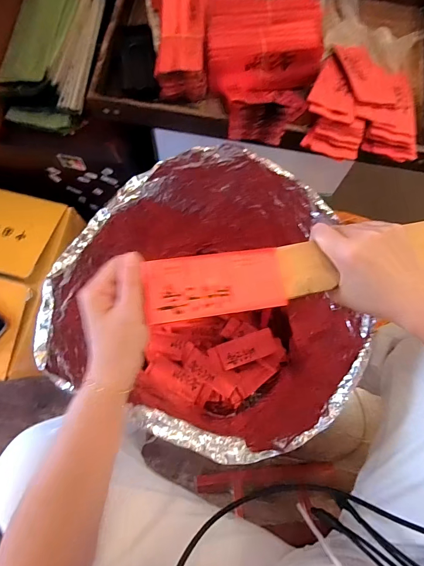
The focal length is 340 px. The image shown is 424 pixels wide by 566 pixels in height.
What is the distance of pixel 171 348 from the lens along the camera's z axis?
2.545ft

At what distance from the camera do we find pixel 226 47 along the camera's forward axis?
43.1cm

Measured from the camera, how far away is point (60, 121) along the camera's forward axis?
49.3 centimetres

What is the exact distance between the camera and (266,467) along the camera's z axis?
78.7cm

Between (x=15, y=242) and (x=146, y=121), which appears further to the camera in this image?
(x=15, y=242)

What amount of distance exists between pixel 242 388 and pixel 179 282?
508 millimetres

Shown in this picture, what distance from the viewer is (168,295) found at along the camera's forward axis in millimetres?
292

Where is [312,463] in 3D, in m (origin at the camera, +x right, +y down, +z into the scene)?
(0.232, 0.415, 0.782)

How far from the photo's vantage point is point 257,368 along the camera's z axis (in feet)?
2.396

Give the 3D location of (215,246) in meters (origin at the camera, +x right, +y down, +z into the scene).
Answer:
(0.009, -0.081, 0.762)

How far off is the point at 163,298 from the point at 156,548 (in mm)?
295

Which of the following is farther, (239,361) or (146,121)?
(239,361)

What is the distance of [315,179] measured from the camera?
0.596 m

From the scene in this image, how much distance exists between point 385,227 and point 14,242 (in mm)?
544

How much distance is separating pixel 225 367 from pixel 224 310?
16.52 inches

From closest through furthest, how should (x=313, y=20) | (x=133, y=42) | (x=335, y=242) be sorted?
(x=335, y=242) → (x=313, y=20) → (x=133, y=42)

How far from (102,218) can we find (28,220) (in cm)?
26.0

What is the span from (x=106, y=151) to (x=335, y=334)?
426 mm

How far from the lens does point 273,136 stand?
0.362 metres

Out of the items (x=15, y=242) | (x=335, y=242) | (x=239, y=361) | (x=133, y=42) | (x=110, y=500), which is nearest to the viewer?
(x=335, y=242)

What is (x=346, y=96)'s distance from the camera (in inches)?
16.73

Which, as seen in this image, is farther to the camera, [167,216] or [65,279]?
[167,216]

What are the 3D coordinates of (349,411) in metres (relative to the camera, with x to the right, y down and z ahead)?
(0.334, 0.310, 0.821)
